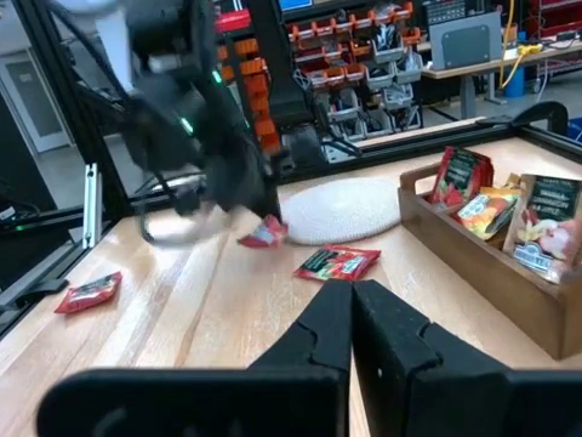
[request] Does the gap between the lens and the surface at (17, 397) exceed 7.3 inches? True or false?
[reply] true
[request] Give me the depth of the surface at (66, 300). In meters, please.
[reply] 0.464 meters
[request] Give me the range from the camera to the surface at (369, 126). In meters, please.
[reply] 2.212 meters
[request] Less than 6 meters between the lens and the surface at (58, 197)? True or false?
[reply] true
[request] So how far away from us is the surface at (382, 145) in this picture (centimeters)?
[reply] 74.8 centimeters
